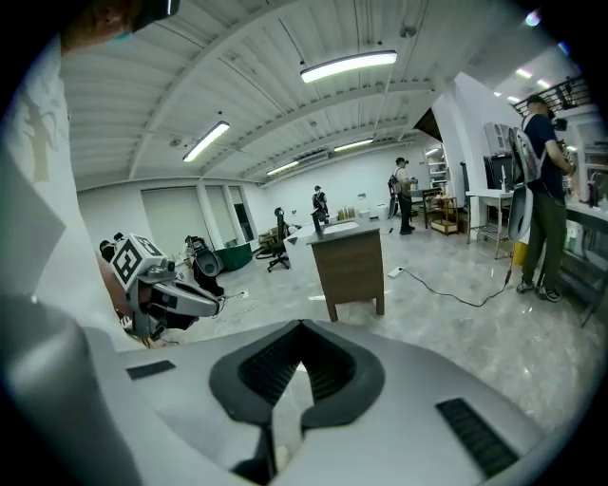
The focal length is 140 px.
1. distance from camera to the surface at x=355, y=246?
From the viewpoint of this photo, the surface at x=355, y=246 is 0.9 m away.
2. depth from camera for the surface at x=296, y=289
The camera is separated from the surface at x=296, y=289 by 1.9 m.
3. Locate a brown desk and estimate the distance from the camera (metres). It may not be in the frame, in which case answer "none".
x=349, y=264, 1.0 m
